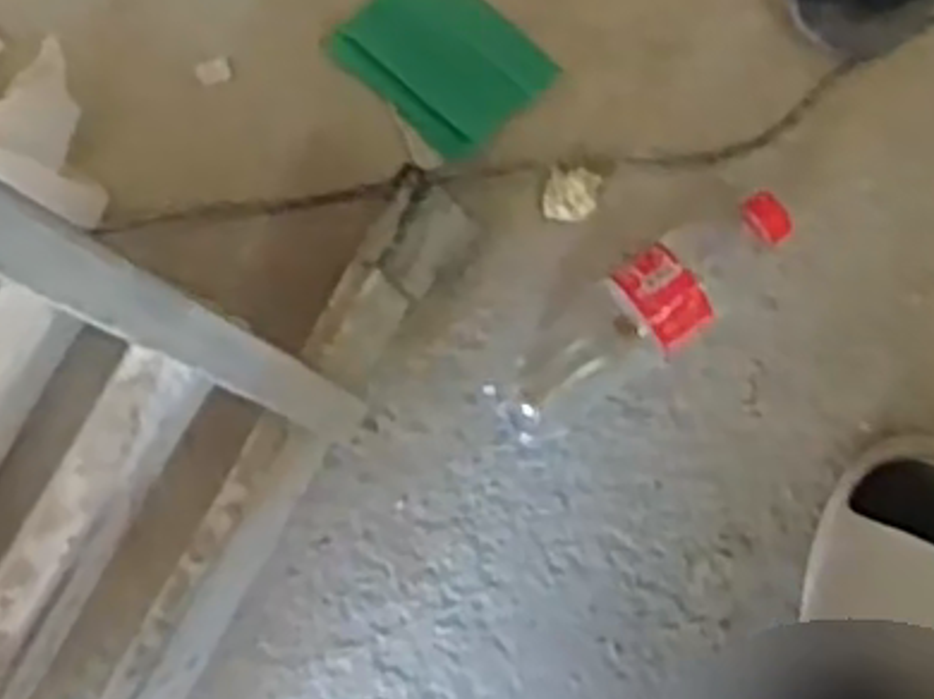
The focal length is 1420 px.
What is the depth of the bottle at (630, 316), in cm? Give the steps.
Opposite edges: (499, 404), (790, 213)
Physical span ≈ 19.3 cm
Span in pixels = √((790 − 499)² + (404 − 213)²) = 348 px
Depth = focal length × physical span ÷ span in pixels = 1420 × 19.3 ÷ 348 = 78.8 cm
